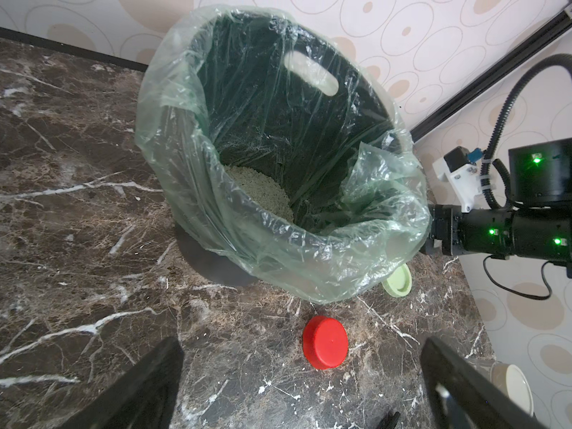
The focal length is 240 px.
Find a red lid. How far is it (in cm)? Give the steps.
Pixel: (326, 341)
Edge pixels: (302, 342), (348, 342)
Span in pixels = 348 - 302 = 46 px
True span ≈ 7.2 cm
Distance = focal length · true span / span in pixels = 240 · 7.2 / 46 = 37.6 cm
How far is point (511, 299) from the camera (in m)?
0.632
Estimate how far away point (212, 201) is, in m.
0.153
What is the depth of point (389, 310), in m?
0.484
